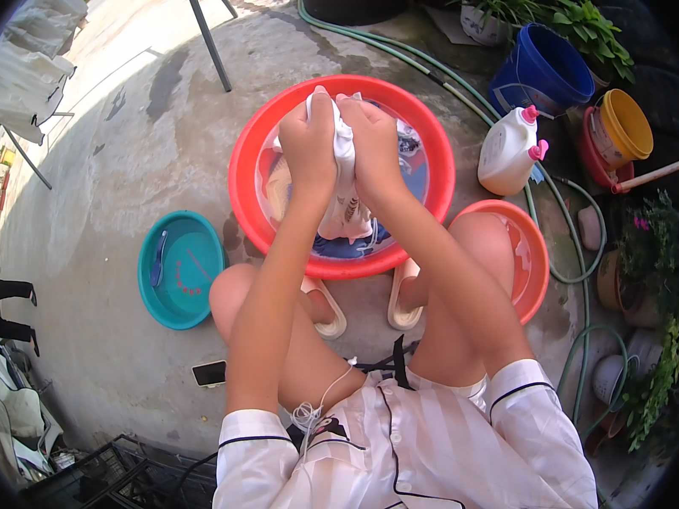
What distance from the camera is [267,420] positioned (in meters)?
0.216

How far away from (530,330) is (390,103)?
2.778ft

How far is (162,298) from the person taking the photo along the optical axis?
28.23 inches

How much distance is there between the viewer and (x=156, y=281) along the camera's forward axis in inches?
28.15

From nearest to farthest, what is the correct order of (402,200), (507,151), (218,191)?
1. (402,200)
2. (507,151)
3. (218,191)

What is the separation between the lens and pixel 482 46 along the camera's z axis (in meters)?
0.740

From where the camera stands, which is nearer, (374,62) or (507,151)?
(507,151)

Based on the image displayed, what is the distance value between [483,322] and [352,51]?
3.617 feet

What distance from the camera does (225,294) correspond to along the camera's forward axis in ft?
0.932

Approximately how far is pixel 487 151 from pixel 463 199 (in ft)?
0.612

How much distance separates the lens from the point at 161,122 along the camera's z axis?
0.887m

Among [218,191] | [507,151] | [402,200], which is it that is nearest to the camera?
[402,200]

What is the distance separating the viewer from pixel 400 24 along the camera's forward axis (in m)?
0.830

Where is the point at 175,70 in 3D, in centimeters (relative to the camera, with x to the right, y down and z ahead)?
(-87.5, -99.0, 93.2)

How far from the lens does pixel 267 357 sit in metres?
0.241

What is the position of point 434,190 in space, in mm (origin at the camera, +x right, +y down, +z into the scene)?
(243, -163, 626)

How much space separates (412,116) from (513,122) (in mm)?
320

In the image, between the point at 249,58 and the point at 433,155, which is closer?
the point at 433,155

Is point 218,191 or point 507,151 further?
point 218,191

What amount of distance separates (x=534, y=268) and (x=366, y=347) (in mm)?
568

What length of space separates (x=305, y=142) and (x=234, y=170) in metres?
0.508

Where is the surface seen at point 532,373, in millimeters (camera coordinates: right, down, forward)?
(199, 122, 192)

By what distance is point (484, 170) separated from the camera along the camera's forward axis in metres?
0.714
